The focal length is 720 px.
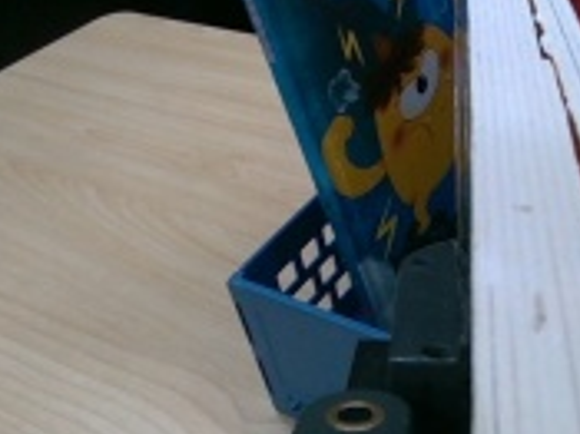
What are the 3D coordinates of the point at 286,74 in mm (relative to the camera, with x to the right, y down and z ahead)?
(0, -50, 262)

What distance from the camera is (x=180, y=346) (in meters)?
0.404

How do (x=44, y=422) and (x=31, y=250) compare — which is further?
(x=31, y=250)

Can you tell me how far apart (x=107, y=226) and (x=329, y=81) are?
0.270 m

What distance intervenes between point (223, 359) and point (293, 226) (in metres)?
0.103

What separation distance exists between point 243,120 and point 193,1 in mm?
1291

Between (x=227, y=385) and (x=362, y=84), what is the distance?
0.568 ft

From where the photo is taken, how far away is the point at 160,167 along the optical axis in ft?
1.797

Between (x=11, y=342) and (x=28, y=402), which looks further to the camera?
(x=11, y=342)

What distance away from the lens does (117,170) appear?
1.824 feet

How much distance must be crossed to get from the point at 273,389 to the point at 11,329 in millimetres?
178

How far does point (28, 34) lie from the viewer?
1.840 metres

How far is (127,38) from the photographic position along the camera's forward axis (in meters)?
0.741

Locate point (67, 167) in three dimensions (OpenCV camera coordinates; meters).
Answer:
(-0.155, -0.035, 0.571)

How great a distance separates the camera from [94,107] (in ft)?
2.095

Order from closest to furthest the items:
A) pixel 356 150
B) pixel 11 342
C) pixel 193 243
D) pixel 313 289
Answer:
1. pixel 356 150
2. pixel 313 289
3. pixel 11 342
4. pixel 193 243

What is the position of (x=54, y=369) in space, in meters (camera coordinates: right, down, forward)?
(-0.121, 0.081, 0.413)

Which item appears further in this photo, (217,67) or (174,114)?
(217,67)

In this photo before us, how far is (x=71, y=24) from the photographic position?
1864mm

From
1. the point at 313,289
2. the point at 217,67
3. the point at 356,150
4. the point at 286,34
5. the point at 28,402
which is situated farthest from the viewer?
the point at 217,67

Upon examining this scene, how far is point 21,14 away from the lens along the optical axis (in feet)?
5.902

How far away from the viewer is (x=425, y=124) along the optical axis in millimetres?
322

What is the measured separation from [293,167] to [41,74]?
30.6 centimetres
